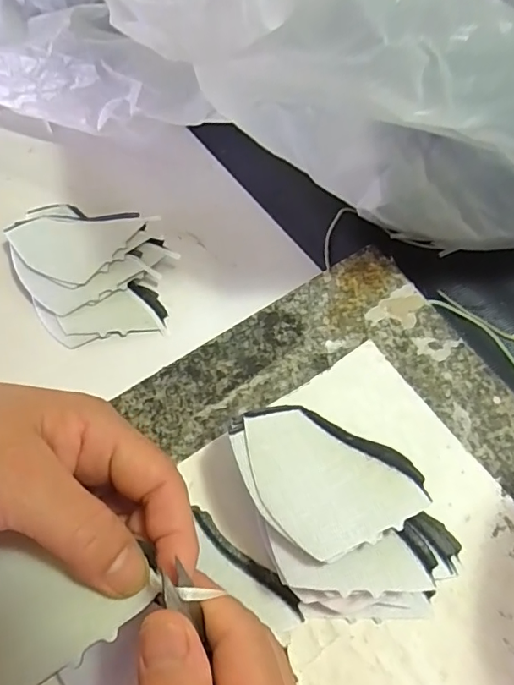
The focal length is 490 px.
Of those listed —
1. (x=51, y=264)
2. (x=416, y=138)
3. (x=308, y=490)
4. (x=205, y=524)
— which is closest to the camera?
(x=308, y=490)

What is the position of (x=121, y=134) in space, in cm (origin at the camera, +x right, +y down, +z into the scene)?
(-10.5, -16.1, 38.1)

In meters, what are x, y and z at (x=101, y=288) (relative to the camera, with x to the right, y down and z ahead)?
(-0.106, -0.037, 0.337)

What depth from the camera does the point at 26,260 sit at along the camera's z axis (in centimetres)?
33.5

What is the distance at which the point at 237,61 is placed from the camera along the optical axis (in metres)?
0.22

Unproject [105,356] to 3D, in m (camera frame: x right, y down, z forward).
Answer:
(-0.104, 0.010, 0.337)

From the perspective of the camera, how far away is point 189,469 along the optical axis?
0.27 m

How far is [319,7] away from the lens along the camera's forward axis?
0.19m

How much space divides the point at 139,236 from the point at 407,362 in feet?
0.66

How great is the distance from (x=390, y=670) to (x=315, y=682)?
0.04 m

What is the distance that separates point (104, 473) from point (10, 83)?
0.33 meters

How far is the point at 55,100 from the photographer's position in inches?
14.66

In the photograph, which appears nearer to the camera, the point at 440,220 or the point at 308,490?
the point at 308,490

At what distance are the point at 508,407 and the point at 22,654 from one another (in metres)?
0.27

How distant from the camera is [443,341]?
30.9cm

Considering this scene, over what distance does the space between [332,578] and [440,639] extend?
7.5cm

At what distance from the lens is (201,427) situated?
0.28 meters

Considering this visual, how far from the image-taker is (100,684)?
0.723 feet

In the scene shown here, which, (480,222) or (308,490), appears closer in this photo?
(308,490)

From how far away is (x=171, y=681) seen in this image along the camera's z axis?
0.15m

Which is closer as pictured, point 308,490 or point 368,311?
point 308,490

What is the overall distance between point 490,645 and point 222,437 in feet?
0.56

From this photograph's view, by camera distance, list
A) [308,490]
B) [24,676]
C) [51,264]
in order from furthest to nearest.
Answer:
[51,264], [308,490], [24,676]
